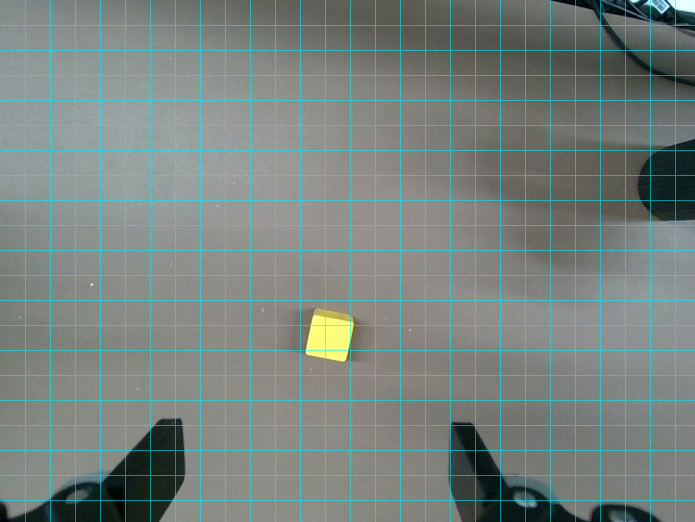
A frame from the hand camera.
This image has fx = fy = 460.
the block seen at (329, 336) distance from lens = 53.8 cm.
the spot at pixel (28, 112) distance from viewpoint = 56.2 cm.
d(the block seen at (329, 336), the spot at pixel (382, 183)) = 20.1 cm.
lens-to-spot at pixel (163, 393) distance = 59.1 cm.
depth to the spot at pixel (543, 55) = 56.5 cm.
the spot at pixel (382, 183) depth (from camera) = 57.4 cm.
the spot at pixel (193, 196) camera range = 57.2 cm.
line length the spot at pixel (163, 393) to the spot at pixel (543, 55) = 65.0 cm.
